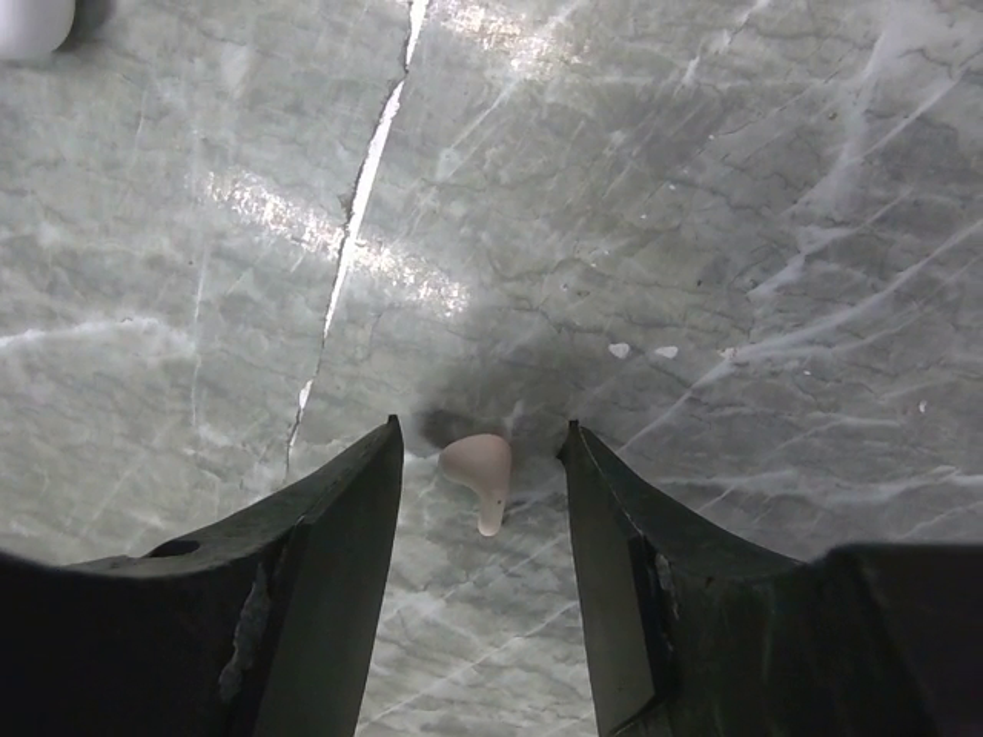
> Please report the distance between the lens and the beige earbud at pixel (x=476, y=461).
Approx. 15.5 cm
